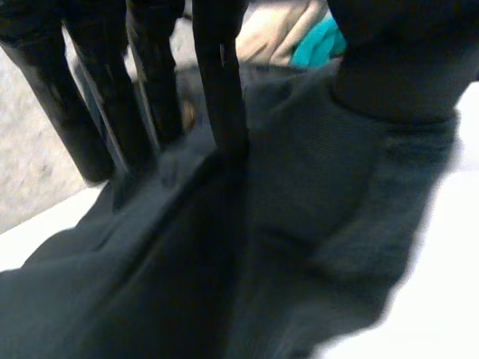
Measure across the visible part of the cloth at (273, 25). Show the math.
Physical span ~ 7.2 cm
Edge pixels: (255, 11), (297, 43)
Span in the image = sqrt((297 - 255)**2 + (43 - 11)**2) = 53 px
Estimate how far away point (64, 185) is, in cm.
73.5
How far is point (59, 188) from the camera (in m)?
0.727
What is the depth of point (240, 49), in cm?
43.3
